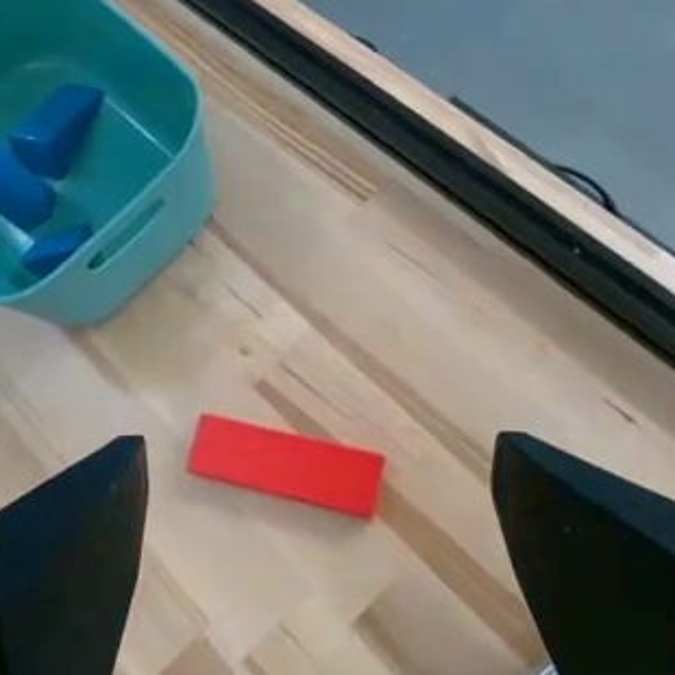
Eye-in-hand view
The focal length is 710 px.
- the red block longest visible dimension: 9 centimetres
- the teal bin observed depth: 44 centimetres
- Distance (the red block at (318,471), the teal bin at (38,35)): 32 centimetres
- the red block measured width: 3 centimetres
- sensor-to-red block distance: 32 centimetres
